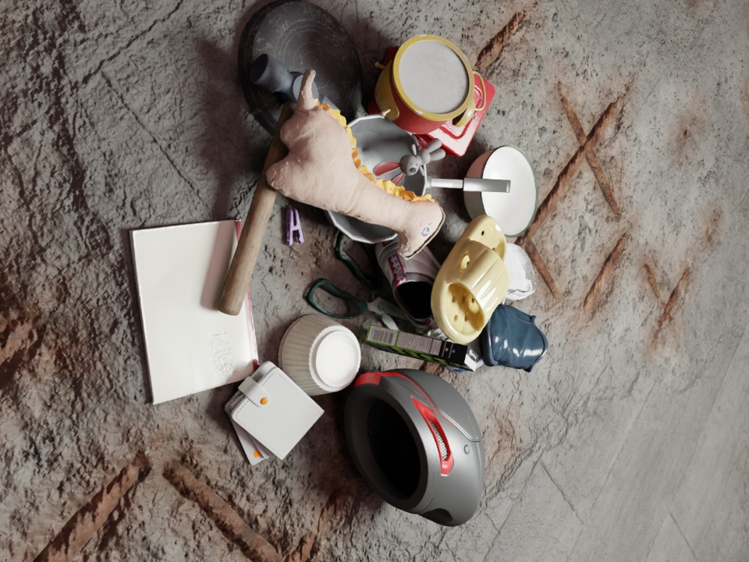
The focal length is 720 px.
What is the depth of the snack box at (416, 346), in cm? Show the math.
Edges: (365, 335), (481, 361)
Actual size across the view ≈ 17.2 cm
Apparent size = √((481 − 365)² + (361 − 335)²) = 119 px
Depth = focal length × actual size / apparent size = 720 × 17.2 / 119 = 104.1 cm
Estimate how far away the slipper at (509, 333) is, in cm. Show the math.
Edges: (479, 338), (547, 338)
Actual size across the view ≈ 11.4 cm
Apparent size = 547 − 479 = 68 px
Depth = focal length × actual size / apparent size = 720 × 11.4 / 68 = 120.7 cm
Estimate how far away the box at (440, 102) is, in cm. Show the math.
Edges: (377, 62), (483, 118)
Actual size across the view ≈ 18.0 cm
Apparent size = √((483 − 377)² + (118 − 62)²) = 120 px
Depth = focal length × actual size / apparent size = 720 × 18.0 / 120 = 108.0 cm
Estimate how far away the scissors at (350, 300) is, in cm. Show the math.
Edges: (334, 247), (398, 330)
Actual size across the view ≈ 15.7 cm
Apparent size = √((398 − 334)² + (330 − 247)²) = 105 px
Depth = focal length × actual size / apparent size = 720 × 15.7 / 105 = 107.7 cm
